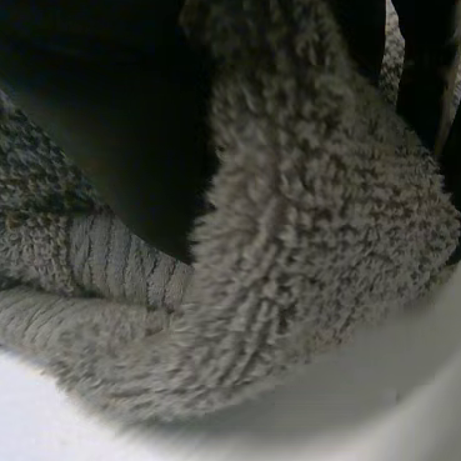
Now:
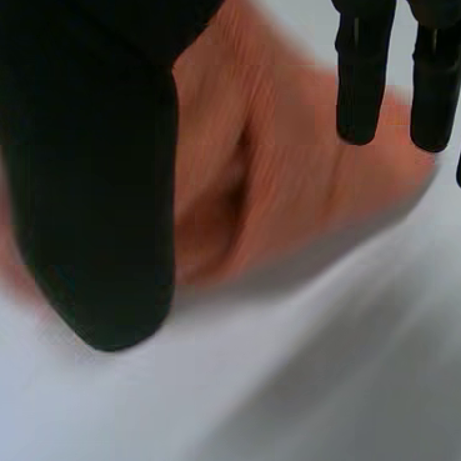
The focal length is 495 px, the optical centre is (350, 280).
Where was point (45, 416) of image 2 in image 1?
out of view
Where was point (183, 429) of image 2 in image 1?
out of view
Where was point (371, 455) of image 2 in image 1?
out of view
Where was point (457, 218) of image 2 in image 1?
out of view
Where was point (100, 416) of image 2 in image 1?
out of view
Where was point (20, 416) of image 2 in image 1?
out of view
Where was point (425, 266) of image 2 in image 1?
out of view
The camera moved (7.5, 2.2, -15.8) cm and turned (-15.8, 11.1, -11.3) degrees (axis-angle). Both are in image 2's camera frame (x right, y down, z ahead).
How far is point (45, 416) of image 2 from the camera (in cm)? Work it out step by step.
In image 1: out of view, so can't triangulate
Estimated depth ≈ 18.7 cm
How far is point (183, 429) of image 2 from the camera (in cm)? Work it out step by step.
In image 1: out of view, so can't triangulate
Estimated depth ≈ 19.5 cm
